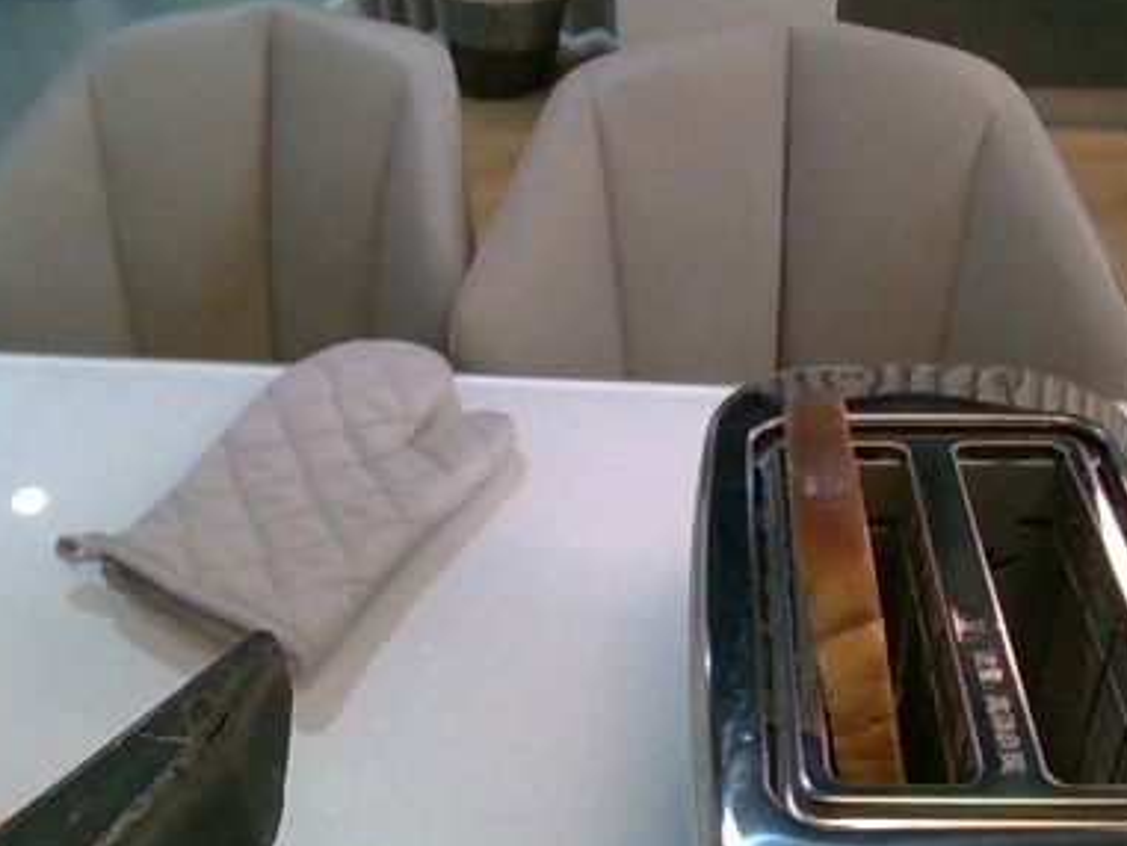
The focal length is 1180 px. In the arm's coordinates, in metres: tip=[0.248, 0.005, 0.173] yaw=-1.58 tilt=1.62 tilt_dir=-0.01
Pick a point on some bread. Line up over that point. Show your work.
Bread: at (835, 587)
Spot straight below the gripper: below the image
Error right in the image ~ 0.030 m
Error up in the image ~ 0.175 m
Image right, in the arm's axes = (cos(yaw), sin(yaw)) = (cos(-1.58), sin(-1.58)) = (-0.009, -1.000)
Image up, in the arm's axes = (-sin(yaw), cos(yaw)) = (1.000, -0.009)
Move = error right * image right + error up * image up = 0.030 * (-0.009, -1.000) + 0.175 * (1.000, -0.009) = (0.175, -0.032) m
Goal = tip + move = (0.248, 0.005) + (0.175, -0.032) = (0.423, -0.027) m
Distance to move = sqrt(0.175**2 + (-0.032)**2) = 0.178 m
Lined up already (within 0.02 m)? 0.178 >= 0.02, so no
